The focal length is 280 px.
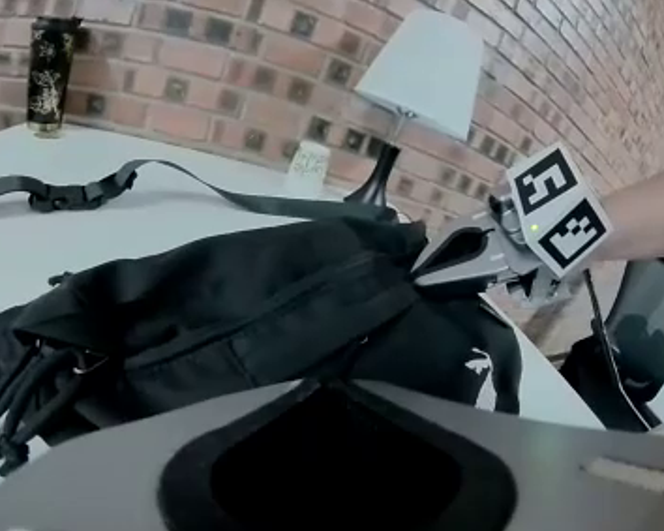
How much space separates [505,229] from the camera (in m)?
0.24

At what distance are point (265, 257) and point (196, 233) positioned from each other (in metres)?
0.13

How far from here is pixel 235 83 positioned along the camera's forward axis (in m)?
0.45

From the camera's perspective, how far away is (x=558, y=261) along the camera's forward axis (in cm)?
20.2

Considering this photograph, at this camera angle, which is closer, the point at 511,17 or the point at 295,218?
the point at 295,218

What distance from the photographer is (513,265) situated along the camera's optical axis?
0.23 metres

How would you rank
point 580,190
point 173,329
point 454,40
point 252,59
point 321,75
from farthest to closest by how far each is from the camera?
point 321,75, point 252,59, point 454,40, point 580,190, point 173,329

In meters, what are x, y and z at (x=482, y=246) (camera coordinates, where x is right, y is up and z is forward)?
(0.151, 0.017, 0.265)

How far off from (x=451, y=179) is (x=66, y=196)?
2.527ft

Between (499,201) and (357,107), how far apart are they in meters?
0.41

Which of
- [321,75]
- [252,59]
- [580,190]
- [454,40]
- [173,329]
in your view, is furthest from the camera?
[321,75]

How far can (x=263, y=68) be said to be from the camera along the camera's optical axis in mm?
449

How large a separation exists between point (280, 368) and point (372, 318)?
0.205 ft

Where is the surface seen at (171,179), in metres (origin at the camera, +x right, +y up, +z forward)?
(-0.222, 0.118, 0.347)

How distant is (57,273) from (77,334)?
0.11 metres

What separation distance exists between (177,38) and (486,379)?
2.141ft

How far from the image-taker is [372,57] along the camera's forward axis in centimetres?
48.2

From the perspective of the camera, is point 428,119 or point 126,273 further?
point 428,119

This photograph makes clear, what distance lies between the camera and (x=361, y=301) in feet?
0.56

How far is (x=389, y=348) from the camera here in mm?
162

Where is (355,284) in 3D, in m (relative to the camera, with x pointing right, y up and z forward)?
(0.015, -0.012, 0.183)

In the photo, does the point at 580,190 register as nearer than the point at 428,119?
Yes

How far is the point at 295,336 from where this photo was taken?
5.59 inches
